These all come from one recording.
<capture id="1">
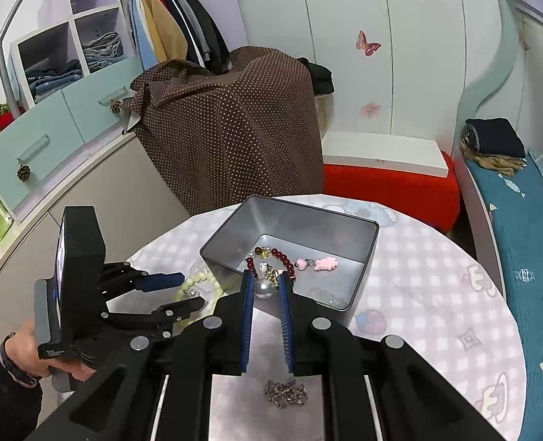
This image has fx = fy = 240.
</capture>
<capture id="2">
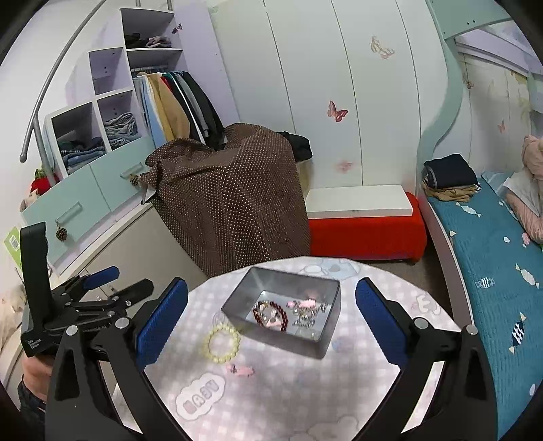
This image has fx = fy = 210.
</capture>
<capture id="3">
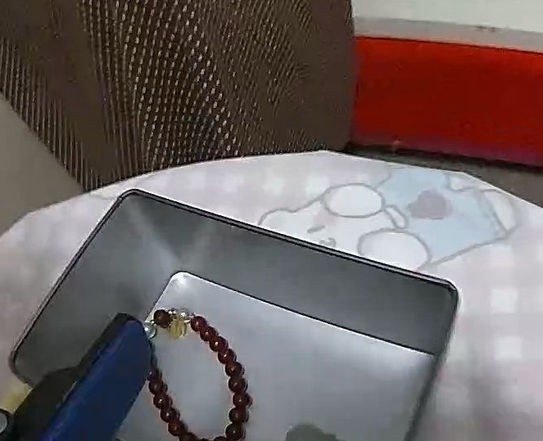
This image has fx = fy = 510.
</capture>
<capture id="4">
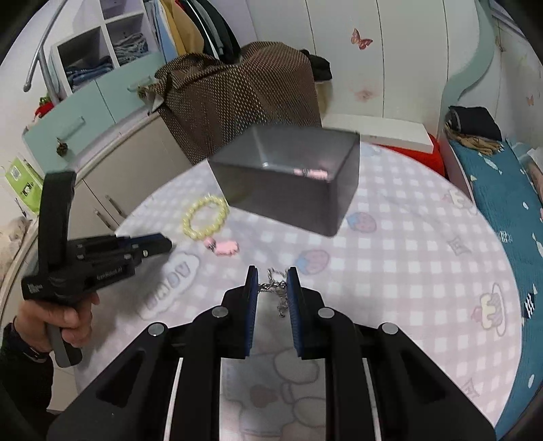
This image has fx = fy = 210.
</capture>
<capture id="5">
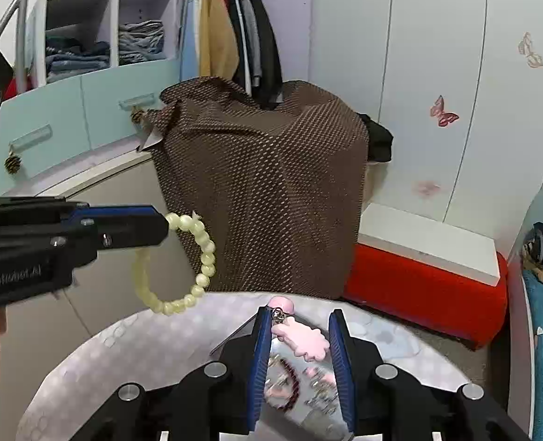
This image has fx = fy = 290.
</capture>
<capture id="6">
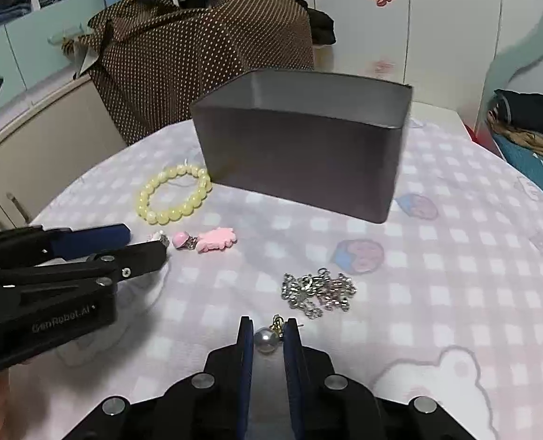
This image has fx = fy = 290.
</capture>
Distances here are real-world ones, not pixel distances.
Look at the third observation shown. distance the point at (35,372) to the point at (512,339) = 200 mm.
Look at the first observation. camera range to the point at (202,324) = 72 mm.
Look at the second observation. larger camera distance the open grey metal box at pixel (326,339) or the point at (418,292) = The point at (418,292).
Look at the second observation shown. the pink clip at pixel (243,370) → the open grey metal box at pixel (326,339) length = 126 mm.
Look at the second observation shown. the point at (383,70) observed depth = 822 mm.
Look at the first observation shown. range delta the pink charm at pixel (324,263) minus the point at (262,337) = 43 mm.
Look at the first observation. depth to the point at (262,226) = 291 mm.
